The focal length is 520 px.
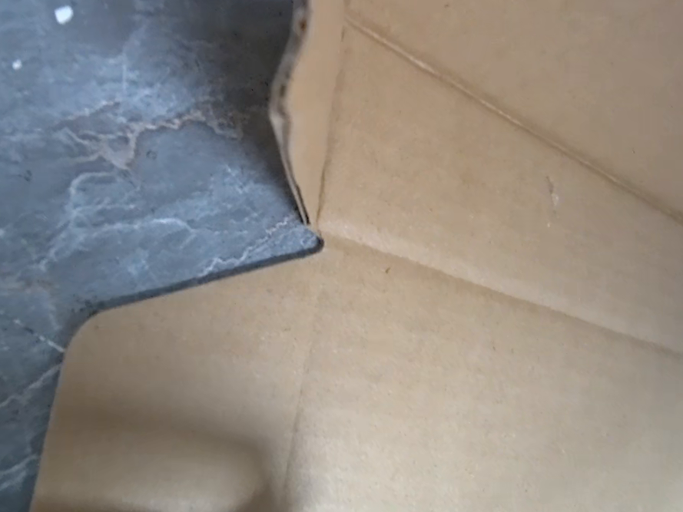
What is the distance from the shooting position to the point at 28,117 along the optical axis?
3.15 inches

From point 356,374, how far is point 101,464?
0.057m

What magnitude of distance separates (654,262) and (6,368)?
194 millimetres

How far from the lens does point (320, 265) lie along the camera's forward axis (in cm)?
11.3

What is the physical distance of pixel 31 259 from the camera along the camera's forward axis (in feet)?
0.260

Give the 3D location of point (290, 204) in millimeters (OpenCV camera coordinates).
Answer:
(-12, -10, 109)

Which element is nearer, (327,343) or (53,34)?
(53,34)

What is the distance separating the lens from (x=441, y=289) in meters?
0.134

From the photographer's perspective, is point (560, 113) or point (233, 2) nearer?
point (233, 2)

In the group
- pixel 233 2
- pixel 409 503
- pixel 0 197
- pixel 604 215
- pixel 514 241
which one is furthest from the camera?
pixel 604 215

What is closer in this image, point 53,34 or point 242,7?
point 53,34

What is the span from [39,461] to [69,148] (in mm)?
50

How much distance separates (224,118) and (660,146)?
4.57 inches

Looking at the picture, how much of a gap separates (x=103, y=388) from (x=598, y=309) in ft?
0.485

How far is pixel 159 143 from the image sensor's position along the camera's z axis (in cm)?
9.3

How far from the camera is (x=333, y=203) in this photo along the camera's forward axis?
11.6 centimetres

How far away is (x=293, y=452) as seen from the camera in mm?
108

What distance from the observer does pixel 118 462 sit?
0.283 ft

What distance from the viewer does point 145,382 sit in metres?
0.090

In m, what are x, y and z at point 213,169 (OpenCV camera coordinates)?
(-0.026, -0.016, 0.099)

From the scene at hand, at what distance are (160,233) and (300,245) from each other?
31mm

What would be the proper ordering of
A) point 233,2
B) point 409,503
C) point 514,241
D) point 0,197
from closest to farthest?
point 0,197 < point 233,2 < point 409,503 < point 514,241

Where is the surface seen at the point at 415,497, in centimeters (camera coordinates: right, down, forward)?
(1.7, 5.5, 12.6)
